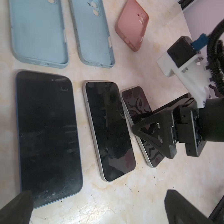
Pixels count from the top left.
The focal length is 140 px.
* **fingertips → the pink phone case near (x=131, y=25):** 381 millimetres
